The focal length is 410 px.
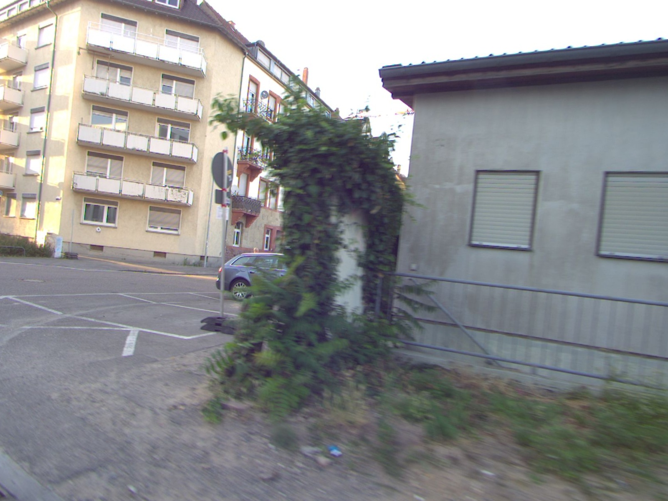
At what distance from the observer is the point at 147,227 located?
1043 inches

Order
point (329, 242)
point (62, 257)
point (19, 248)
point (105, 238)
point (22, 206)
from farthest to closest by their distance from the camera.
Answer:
point (22, 206) → point (105, 238) → point (62, 257) → point (19, 248) → point (329, 242)

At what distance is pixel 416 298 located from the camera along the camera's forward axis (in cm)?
531

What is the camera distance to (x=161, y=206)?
26.8m

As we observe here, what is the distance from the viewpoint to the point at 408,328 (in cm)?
499

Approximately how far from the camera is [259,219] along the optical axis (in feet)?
112

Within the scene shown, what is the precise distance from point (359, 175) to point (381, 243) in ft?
4.03

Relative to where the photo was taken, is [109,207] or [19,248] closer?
[19,248]

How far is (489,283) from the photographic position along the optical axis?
18.8ft

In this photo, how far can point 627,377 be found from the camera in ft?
13.9

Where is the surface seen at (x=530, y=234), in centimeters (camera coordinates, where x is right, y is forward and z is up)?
(260, 560, 21)

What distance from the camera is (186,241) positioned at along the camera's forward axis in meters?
27.3

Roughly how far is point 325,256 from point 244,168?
2821 centimetres

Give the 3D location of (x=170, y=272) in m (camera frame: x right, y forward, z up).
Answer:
(-8.95, 22.14, -1.13)

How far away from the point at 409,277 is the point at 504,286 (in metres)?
1.53

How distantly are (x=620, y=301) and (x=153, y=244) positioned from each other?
87.9 ft

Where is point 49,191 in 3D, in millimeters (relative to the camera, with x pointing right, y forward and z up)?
(-18181, 25642, 3676)

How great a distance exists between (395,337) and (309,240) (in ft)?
6.86

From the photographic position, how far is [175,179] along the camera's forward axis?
2715 centimetres

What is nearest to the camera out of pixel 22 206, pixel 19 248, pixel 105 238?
pixel 19 248

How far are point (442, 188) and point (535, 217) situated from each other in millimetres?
1256

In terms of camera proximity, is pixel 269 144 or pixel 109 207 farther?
pixel 109 207

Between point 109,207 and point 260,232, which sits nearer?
point 109,207
